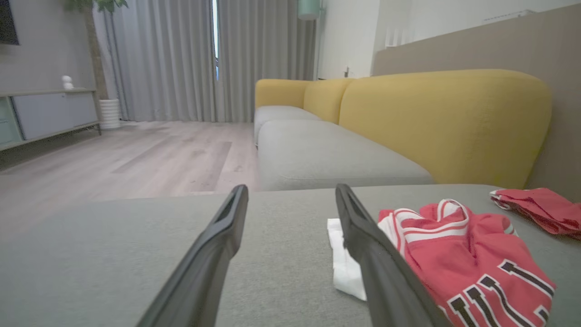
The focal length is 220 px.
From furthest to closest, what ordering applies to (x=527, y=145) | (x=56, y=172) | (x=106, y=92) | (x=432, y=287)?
1. (x=106, y=92)
2. (x=56, y=172)
3. (x=527, y=145)
4. (x=432, y=287)

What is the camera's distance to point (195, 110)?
11.060 ft

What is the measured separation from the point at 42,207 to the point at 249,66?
2.924 metres

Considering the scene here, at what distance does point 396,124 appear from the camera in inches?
38.83

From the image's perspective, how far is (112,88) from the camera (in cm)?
299.6

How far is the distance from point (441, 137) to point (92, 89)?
297.9 centimetres

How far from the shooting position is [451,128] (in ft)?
2.321

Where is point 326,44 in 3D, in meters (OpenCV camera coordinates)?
(0.454, -1.632, 2.801)

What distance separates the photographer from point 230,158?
1.805 meters

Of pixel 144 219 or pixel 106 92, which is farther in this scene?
pixel 106 92

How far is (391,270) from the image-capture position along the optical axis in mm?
66

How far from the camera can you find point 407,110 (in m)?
0.918

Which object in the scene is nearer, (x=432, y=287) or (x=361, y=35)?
(x=432, y=287)

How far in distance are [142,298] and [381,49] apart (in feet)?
6.688

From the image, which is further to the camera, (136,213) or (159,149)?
(159,149)

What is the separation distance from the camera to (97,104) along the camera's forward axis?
2273mm

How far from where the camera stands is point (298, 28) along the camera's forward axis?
3.195m

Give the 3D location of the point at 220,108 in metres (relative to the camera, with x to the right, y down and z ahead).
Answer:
(-1.067, -0.996, 3.411)

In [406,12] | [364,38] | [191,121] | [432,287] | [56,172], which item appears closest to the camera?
[432,287]

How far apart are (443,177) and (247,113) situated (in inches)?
124.10

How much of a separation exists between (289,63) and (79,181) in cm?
295.1

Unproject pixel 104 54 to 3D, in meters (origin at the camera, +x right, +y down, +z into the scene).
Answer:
(-2.439, -1.557, 2.807)

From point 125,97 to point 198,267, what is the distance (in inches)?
158.38
